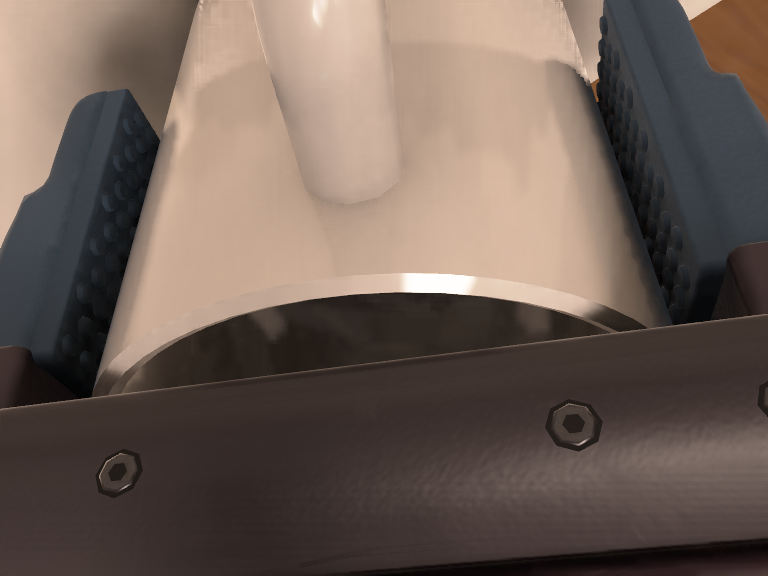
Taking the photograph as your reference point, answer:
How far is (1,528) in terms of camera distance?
68 mm

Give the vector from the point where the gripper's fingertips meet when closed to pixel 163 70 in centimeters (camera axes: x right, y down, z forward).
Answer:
(-4.6, -1.8, 2.5)

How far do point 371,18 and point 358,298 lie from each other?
99 mm

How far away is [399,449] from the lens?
6.5cm

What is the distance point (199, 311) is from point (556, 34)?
69 mm

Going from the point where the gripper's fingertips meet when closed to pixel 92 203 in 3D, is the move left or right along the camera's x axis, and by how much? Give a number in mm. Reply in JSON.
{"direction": "left", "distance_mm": 41}

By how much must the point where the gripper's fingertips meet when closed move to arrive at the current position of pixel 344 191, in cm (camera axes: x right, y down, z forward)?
(-0.3, 1.9, -5.9)

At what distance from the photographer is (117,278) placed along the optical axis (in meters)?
0.107

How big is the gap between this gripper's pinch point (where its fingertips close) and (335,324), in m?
0.042

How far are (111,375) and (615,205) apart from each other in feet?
0.203

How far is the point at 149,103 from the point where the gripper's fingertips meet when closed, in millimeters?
62

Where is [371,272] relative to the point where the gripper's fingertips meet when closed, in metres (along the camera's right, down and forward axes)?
(0.000, 0.027, -0.062)

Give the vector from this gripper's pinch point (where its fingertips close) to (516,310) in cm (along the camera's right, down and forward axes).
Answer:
(2.7, 3.3, 1.1)

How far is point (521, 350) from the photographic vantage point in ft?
0.223

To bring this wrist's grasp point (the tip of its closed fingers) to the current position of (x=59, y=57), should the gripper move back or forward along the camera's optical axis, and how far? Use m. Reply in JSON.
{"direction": "forward", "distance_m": 0.021}

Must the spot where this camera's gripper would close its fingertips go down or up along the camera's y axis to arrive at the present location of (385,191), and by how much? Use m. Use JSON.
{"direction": "down", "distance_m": 0.019}

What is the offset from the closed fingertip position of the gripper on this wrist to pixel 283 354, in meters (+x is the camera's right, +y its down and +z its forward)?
(-0.018, 0.041, 0.011)

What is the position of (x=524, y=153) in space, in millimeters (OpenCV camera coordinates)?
(16, -15, 80)

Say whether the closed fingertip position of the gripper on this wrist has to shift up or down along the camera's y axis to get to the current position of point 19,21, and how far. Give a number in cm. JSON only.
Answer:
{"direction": "up", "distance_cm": 2.5}

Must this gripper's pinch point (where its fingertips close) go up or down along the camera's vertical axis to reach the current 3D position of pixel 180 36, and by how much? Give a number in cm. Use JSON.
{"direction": "up", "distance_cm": 2.3}
